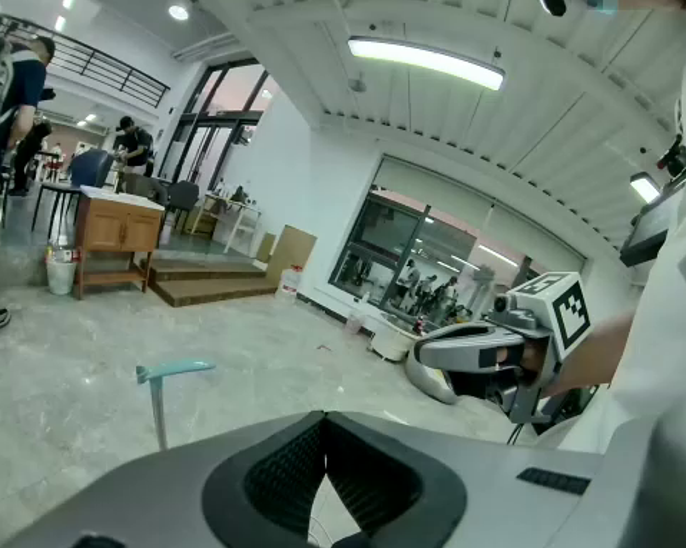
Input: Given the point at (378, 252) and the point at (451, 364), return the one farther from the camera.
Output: The point at (378, 252)
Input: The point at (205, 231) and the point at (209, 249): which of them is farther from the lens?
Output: The point at (205, 231)
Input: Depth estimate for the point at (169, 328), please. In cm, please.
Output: 120cm
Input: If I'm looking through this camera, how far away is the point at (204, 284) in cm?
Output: 196cm
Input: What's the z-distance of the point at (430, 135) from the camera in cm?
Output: 273cm
